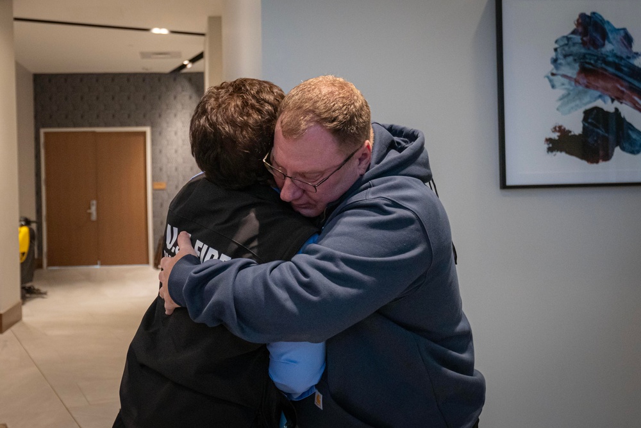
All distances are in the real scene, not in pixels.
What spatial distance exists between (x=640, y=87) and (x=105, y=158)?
9.16 m

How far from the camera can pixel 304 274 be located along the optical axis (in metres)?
1.05

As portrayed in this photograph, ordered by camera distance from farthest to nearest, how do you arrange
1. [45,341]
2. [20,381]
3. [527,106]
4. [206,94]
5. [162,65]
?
[162,65]
[45,341]
[20,381]
[527,106]
[206,94]

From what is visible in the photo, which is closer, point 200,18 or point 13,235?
point 13,235

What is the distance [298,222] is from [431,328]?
0.38 m

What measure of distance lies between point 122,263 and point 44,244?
1.32m

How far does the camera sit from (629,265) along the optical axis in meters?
2.20

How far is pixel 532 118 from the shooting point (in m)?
2.12

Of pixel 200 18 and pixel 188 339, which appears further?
pixel 200 18

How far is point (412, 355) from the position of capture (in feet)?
3.96

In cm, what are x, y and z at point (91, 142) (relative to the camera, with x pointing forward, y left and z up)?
(972, 401, 124)

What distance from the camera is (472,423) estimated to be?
1.36 metres

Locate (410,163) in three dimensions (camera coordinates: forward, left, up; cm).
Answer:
(125, -20, 11)

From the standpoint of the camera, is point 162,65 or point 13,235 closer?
point 13,235

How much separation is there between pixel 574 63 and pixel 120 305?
5613mm

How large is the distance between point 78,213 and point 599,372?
925cm

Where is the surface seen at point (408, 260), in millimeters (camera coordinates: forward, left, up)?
(1086, -172, -91)

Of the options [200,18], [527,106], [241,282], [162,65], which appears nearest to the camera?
[241,282]

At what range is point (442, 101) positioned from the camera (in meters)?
2.11

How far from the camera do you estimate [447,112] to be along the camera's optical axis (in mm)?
2111

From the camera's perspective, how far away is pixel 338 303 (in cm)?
104

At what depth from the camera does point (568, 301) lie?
219 cm

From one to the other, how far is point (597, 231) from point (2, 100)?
16.9ft
